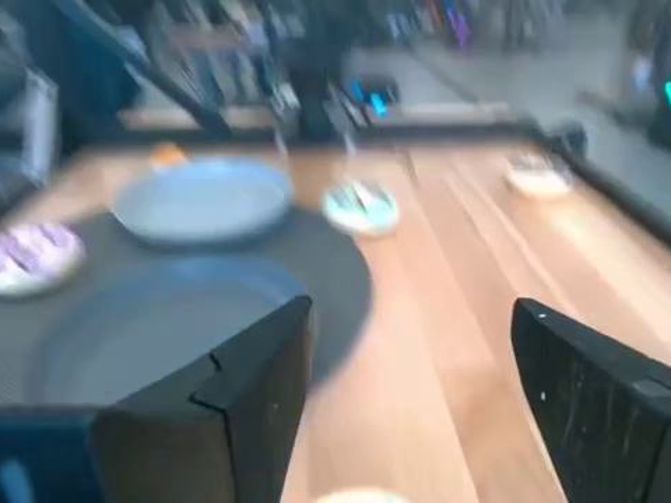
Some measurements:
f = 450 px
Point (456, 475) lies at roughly 25 centimeters from the camera.
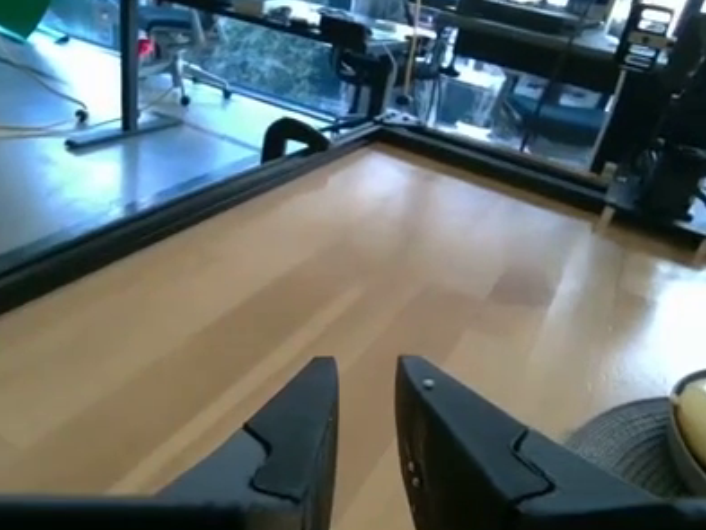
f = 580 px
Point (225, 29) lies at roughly 350 centimeters from the camera.
